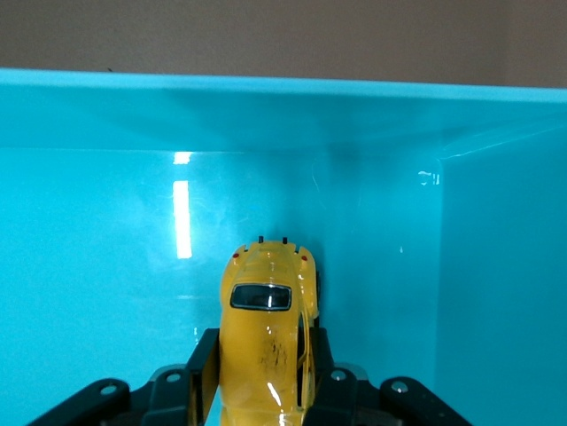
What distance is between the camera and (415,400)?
0.101 meters

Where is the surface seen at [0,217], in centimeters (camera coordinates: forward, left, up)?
(19.6, 16.4, -0.1)

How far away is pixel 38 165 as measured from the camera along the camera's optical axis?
0.193m

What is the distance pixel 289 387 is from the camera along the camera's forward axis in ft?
0.442

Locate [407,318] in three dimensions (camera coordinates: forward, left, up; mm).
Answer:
(215, -76, -64)

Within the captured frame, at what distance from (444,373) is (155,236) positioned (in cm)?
19.4

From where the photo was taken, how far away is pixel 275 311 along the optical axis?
0.456 ft

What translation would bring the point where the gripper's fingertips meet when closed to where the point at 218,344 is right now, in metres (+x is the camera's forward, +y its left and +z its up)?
(-0.013, 0.020, 0.006)

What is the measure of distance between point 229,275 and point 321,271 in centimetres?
6.8

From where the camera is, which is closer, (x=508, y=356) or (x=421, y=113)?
(x=421, y=113)

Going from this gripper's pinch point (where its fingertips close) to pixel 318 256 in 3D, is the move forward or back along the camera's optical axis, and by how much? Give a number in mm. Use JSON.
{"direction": "forward", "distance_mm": 43}

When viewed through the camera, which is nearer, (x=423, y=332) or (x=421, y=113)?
(x=421, y=113)

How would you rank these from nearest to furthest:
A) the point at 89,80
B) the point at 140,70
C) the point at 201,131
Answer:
the point at 89,80, the point at 201,131, the point at 140,70

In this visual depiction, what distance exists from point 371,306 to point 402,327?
2.4 centimetres

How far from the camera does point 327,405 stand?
0.095m

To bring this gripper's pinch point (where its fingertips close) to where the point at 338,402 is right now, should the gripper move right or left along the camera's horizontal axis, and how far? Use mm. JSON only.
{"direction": "right", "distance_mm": 26}

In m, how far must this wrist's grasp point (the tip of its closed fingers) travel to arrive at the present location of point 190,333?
0.065

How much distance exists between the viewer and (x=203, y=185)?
19.9cm

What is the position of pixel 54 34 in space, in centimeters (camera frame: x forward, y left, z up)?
(19.4, 13.2, 10.4)

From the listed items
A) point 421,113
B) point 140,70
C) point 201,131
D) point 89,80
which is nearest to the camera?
point 89,80

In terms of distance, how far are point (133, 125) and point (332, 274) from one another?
135 mm

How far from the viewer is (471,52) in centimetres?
21.0

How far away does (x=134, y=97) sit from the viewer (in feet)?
0.356

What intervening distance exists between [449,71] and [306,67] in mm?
88

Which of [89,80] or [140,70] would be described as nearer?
[89,80]

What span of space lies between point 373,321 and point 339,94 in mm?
154

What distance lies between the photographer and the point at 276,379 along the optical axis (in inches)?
5.29
